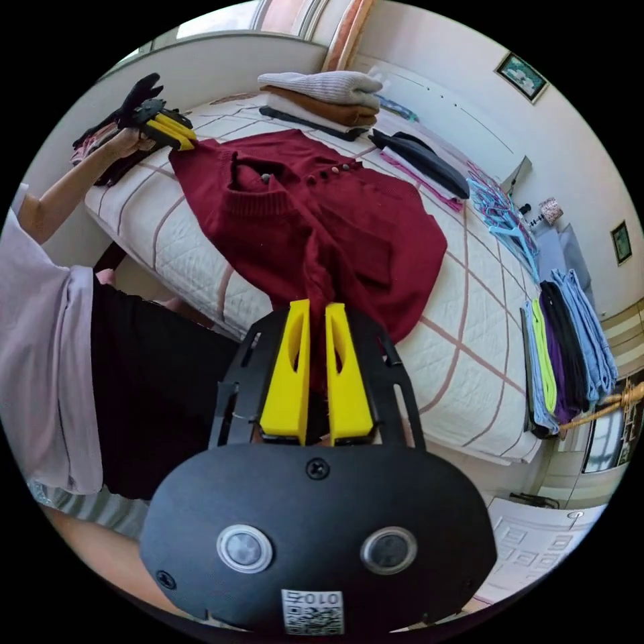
farther from lens, the point at (x=458, y=443) or the point at (x=182, y=264) = the point at (x=458, y=443)
camera-nearest of the point at (x=423, y=315) and the point at (x=473, y=278) = the point at (x=423, y=315)
depth reading for the point at (x=174, y=257) = 9.0 inches
real distance the point at (x=174, y=257) to the point at (x=473, y=278) = 22.9 inches
